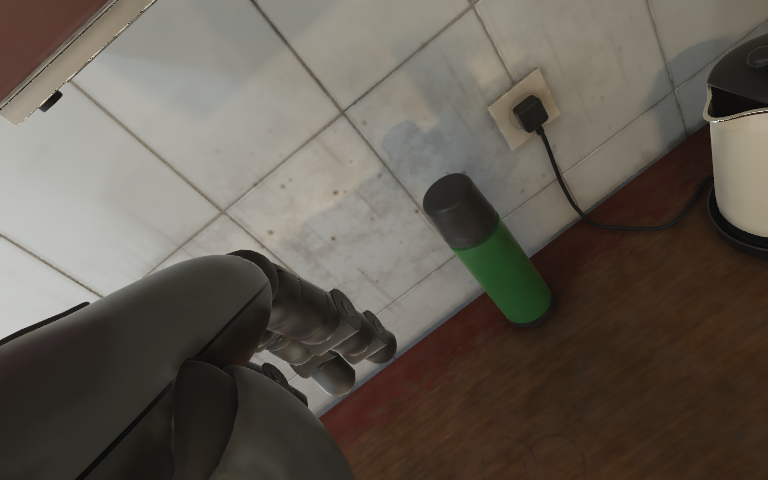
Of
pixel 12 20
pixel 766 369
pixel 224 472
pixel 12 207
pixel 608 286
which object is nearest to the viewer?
pixel 224 472

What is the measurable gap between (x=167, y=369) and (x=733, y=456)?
23.90 inches

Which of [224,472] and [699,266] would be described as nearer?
[224,472]

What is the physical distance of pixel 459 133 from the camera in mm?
690

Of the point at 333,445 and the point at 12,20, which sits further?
the point at 12,20

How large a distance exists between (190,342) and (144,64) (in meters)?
0.549

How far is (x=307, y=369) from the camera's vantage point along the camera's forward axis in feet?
0.670

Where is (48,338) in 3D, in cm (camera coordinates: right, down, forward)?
(-4.9, 1.4, 7.2)

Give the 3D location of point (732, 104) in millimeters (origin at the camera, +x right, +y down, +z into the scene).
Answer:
(415, -161, 595)

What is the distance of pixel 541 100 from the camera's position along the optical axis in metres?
0.688

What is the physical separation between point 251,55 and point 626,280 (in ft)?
1.862

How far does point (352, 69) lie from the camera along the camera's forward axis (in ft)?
1.985

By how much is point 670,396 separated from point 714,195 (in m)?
0.285

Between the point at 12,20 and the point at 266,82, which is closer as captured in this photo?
the point at 12,20

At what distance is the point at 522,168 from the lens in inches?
29.51

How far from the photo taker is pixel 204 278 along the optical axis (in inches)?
4.15

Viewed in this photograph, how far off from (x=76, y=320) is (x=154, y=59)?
21.49 inches

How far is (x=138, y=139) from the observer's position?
0.582 m

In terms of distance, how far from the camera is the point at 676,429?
0.546 metres

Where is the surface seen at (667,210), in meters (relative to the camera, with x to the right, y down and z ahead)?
(0.410, -0.043, 0.723)

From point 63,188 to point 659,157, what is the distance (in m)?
0.858

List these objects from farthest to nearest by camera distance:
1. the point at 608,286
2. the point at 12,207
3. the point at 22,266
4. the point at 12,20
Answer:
1. the point at 608,286
2. the point at 22,266
3. the point at 12,207
4. the point at 12,20

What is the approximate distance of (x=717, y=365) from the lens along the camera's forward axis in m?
0.562
